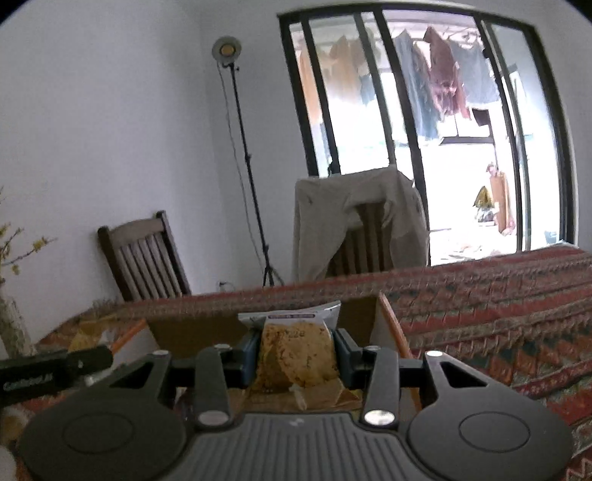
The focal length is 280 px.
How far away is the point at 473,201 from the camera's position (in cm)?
315.6

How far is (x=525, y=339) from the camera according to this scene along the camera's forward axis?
0.808ft

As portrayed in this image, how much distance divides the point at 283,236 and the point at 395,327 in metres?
1.664

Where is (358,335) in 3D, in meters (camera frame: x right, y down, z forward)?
(0.077, 0.116, 0.329)

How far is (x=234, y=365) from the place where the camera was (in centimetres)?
8.7

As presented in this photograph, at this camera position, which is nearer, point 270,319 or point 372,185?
point 270,319

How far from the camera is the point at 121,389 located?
0.188 ft

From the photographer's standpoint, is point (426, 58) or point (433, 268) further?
point (426, 58)

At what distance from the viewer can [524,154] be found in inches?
63.95

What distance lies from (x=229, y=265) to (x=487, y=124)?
139.01 inches

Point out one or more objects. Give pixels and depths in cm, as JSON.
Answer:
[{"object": "patterned red tablecloth", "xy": [506, 313], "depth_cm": 31.2}, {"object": "tripod stand", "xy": [244, 146], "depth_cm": 164.9}]

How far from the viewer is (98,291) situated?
0.743 meters

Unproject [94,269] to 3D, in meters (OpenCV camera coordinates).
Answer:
(-0.649, 0.074, 0.739)

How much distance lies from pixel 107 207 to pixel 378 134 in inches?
68.49

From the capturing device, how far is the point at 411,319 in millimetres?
370

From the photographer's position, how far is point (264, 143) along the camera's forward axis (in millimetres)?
1817

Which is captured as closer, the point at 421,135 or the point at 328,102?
the point at 328,102

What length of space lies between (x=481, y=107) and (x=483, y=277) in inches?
111.18
